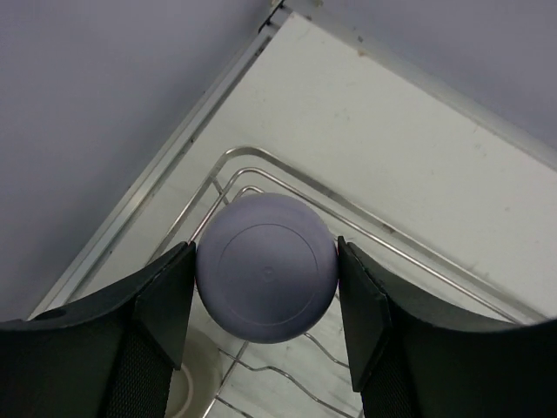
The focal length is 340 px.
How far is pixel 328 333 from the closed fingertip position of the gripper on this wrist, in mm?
183

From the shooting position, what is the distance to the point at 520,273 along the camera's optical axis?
1.104 ft

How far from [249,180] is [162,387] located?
23.8 cm

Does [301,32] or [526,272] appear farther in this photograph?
[301,32]

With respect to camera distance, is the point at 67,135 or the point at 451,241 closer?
the point at 67,135

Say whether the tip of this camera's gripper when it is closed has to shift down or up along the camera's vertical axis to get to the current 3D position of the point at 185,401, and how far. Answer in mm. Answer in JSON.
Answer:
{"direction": "down", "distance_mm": 92}

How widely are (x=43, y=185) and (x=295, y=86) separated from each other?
0.247 metres

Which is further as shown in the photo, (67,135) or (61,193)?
(61,193)

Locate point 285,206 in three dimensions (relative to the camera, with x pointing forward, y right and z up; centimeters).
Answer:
(13.6, 0.1, 0.2)

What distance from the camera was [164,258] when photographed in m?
0.122

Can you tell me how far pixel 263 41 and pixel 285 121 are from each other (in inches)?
4.07

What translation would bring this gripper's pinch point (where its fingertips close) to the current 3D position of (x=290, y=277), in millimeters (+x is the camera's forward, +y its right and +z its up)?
(-17, 11, -1)

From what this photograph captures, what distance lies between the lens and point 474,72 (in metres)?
0.360

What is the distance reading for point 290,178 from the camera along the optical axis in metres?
0.332

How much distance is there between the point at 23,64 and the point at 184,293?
0.148 metres

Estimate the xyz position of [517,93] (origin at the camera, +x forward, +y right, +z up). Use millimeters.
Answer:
(355, 247, 125)

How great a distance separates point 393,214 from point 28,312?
344 mm

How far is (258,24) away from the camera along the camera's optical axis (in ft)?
1.256

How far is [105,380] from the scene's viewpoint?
0.236 ft

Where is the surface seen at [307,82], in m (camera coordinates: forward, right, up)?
(0.361, 0.025, 0.138)

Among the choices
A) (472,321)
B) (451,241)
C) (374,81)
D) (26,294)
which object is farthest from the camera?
(374,81)

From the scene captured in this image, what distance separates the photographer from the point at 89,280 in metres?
0.295

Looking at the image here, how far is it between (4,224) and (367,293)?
0.239 meters

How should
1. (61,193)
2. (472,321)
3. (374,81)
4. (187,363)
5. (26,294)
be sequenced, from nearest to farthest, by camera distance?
(472,321) < (187,363) < (61,193) < (26,294) < (374,81)

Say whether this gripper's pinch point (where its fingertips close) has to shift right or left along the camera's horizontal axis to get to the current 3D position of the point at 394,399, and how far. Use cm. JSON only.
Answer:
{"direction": "right", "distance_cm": 3.4}

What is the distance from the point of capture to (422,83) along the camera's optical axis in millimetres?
379

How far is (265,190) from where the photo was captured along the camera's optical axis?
327 millimetres
